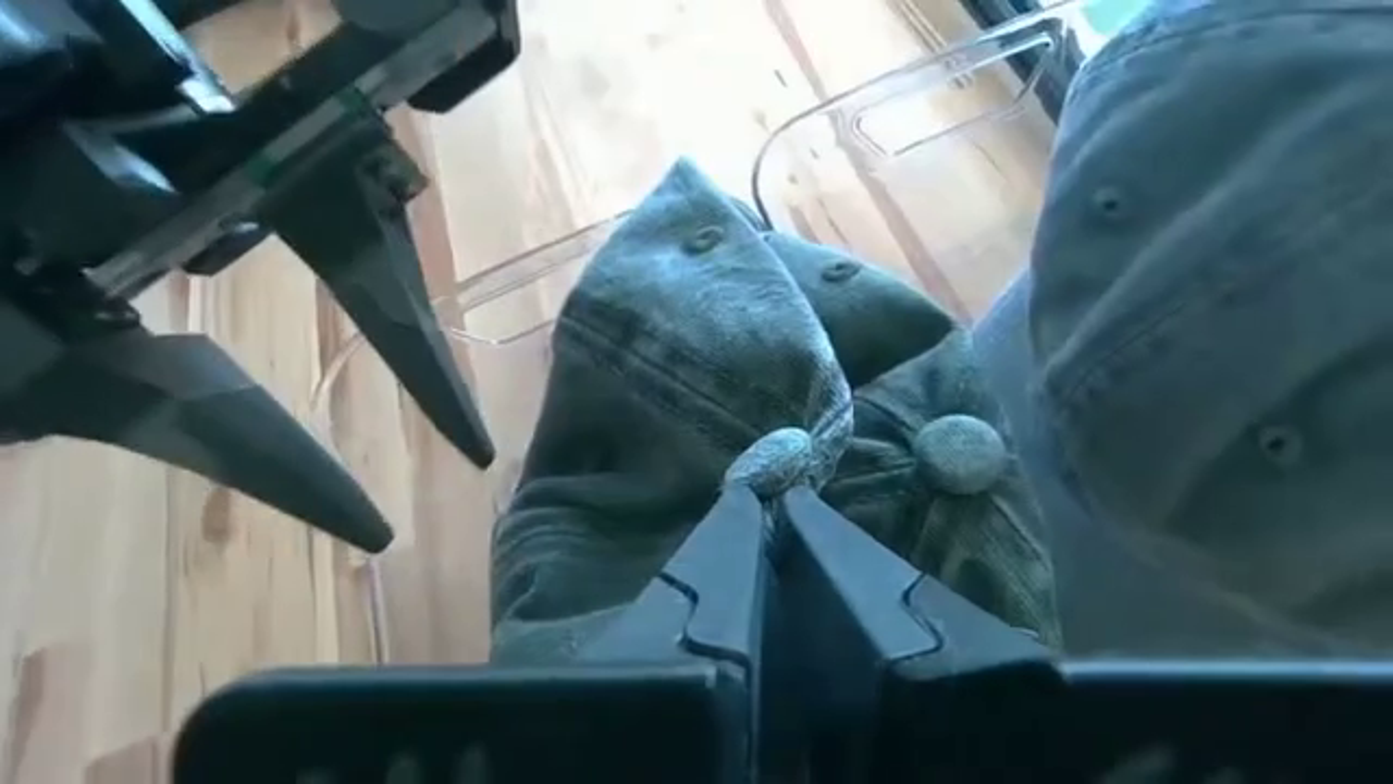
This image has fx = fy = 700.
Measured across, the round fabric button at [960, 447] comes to 0.7 in.
